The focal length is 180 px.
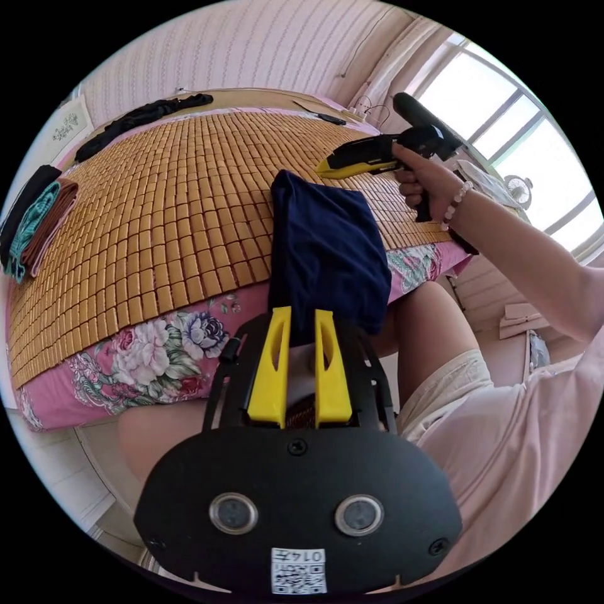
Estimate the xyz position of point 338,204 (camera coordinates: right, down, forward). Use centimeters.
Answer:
(8.5, -25.4, 39.0)

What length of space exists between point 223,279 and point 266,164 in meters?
0.40

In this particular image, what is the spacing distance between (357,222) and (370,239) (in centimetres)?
5.4

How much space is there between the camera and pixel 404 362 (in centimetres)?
40.7

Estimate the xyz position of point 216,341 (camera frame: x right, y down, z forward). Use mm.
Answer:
(-136, 54, 254)

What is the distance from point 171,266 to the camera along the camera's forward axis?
25.7 centimetres

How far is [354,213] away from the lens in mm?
394

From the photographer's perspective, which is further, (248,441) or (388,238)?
(388,238)

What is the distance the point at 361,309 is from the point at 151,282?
1.323 feet

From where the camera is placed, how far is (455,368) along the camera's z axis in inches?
11.13

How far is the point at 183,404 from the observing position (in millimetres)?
243

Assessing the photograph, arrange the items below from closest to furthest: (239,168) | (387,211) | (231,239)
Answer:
(231,239), (239,168), (387,211)

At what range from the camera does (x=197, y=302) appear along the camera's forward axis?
25.9 centimetres

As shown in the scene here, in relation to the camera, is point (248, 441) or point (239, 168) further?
point (239, 168)

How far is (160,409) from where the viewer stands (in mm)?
212

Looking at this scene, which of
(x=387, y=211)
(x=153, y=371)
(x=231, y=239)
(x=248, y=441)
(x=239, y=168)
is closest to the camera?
(x=248, y=441)

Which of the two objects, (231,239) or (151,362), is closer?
(151,362)

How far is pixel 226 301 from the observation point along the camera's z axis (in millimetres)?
274

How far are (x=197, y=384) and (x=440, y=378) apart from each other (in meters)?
0.47

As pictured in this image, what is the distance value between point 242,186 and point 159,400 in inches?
19.20

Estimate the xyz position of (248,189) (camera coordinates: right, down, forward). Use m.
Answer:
(-0.135, -0.286, 0.362)

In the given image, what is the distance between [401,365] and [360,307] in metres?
0.22

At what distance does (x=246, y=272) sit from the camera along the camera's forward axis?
29.6cm
